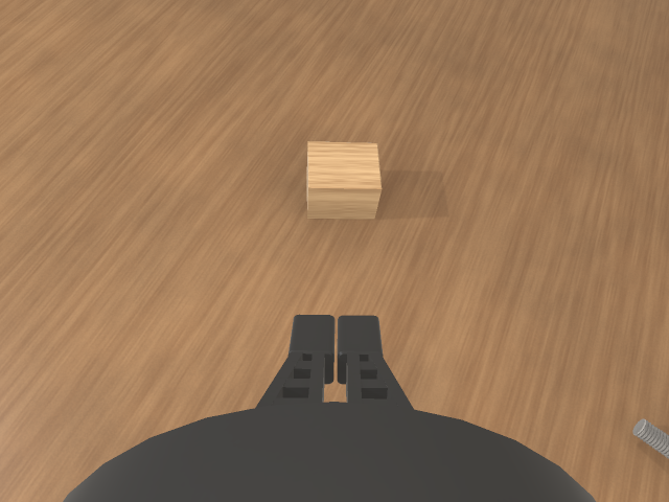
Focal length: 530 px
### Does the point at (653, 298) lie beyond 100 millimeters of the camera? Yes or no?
yes

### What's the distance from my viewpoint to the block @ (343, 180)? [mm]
238 millimeters, roughly.

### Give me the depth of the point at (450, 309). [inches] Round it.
9 inches, roughly.

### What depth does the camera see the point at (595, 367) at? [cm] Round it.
I'd estimate 23 centimeters.

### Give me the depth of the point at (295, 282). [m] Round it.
The point at (295, 282) sits about 0.24 meters away.

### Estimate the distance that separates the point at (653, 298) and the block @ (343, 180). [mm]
approx 159 millimeters

